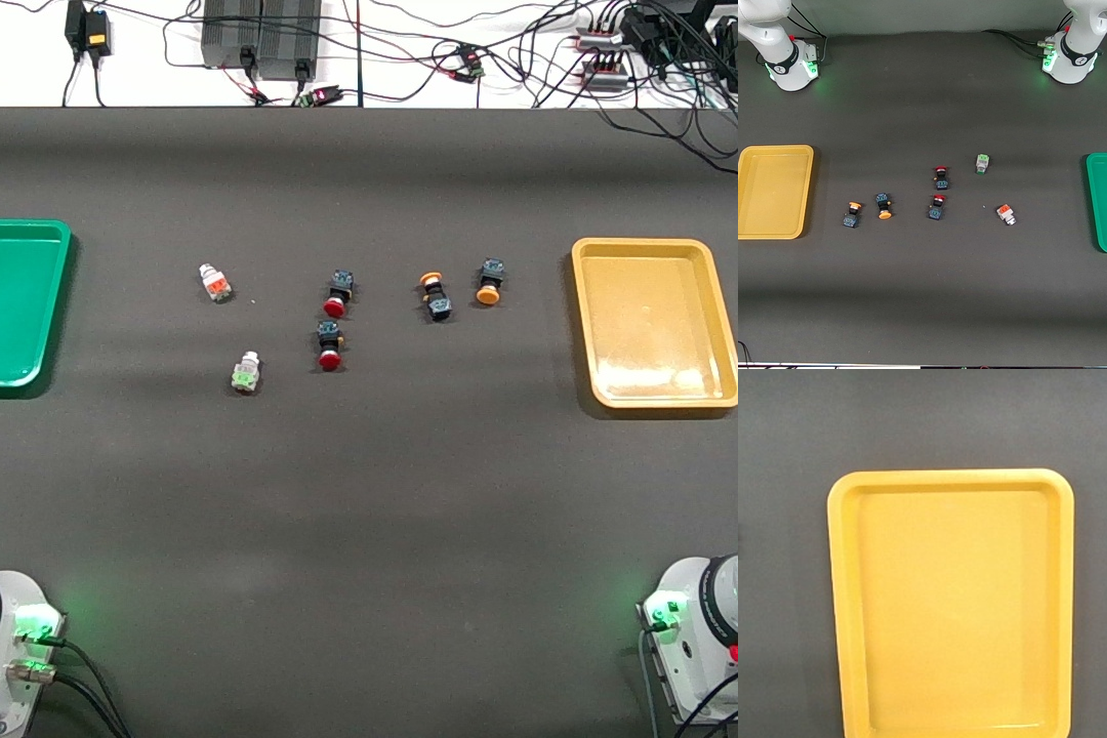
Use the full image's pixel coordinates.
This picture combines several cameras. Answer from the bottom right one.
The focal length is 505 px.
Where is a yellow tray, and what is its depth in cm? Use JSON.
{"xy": [952, 615], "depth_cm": 59.0}
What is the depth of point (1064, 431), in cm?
56.0
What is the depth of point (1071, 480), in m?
0.569
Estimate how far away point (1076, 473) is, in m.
0.569
